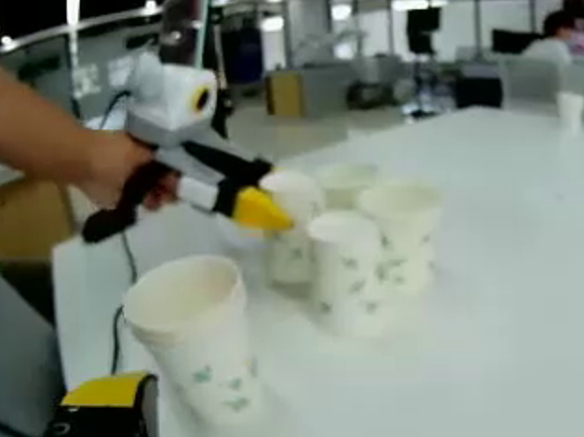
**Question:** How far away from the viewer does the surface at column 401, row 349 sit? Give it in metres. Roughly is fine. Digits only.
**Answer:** 0.27

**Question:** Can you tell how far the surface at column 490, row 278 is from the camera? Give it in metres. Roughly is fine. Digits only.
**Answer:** 0.32

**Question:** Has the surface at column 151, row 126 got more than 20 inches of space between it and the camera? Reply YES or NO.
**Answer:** NO

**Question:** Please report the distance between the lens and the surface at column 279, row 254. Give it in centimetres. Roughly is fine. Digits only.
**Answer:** 35

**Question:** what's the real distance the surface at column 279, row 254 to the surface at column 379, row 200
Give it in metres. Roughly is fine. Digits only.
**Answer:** 0.10

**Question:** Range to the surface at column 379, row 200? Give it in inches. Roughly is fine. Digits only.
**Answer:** 13

